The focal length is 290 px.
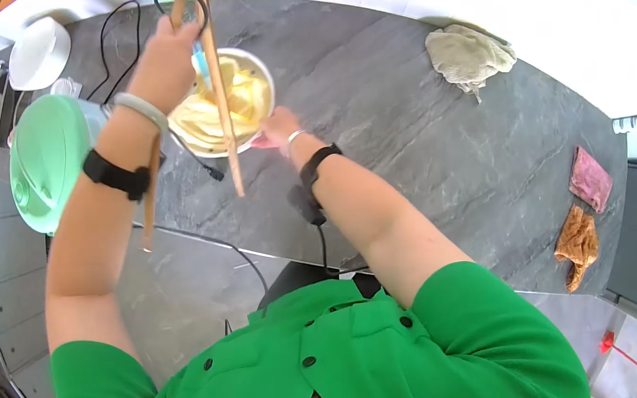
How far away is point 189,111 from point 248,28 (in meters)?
0.258

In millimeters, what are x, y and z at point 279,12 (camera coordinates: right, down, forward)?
(-78, -441, 579)

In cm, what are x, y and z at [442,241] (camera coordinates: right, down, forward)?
(12.3, 4.1, 26.7)

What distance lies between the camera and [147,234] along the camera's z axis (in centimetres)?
27.4

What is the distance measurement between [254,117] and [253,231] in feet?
0.799

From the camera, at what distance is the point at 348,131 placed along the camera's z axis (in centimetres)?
60.5

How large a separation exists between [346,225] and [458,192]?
0.381 metres

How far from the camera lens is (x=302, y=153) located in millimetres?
432

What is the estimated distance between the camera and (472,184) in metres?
0.610

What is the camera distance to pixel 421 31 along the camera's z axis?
58.3 centimetres

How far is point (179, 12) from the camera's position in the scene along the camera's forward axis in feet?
0.929

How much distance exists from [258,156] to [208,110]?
14.9 centimetres

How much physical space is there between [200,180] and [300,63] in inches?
13.63

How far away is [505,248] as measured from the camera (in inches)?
24.71

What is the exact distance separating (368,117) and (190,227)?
1.541ft

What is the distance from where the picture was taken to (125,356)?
0.181m

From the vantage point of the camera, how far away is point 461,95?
0.596m

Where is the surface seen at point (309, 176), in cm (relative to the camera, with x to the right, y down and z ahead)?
(-1.3, -3.2, 41.2)
